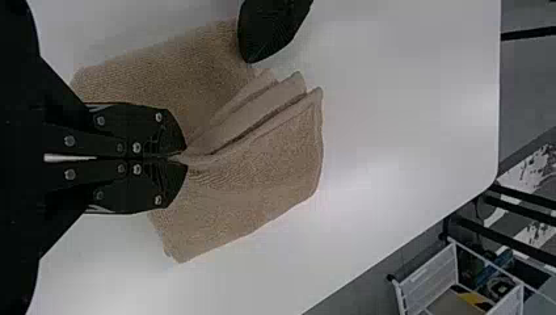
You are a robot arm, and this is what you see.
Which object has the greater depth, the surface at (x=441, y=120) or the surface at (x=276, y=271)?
The surface at (x=441, y=120), I'd say.
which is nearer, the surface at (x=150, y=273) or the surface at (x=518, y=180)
The surface at (x=150, y=273), it seems.
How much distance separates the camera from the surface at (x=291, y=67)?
34.5 centimetres, roughly.
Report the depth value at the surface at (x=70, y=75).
25.8 centimetres, roughly.
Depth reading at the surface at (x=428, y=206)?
Maybe 51.7 centimetres.
